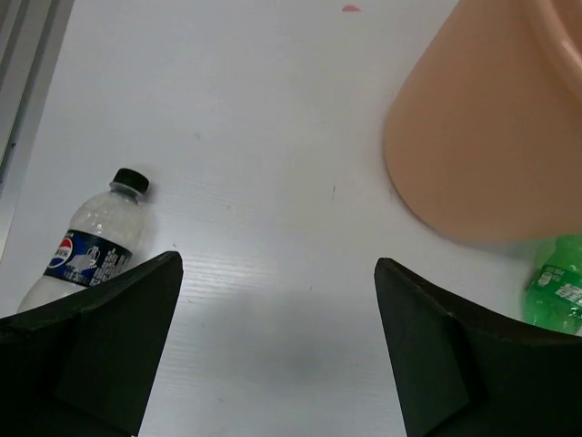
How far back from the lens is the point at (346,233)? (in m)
0.37 meters
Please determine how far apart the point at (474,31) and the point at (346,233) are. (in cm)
21 centimeters
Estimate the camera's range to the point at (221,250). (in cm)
35 centimeters
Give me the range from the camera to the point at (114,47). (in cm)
38 centimeters
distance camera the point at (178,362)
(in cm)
32 centimeters
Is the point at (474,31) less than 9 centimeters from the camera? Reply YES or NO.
NO
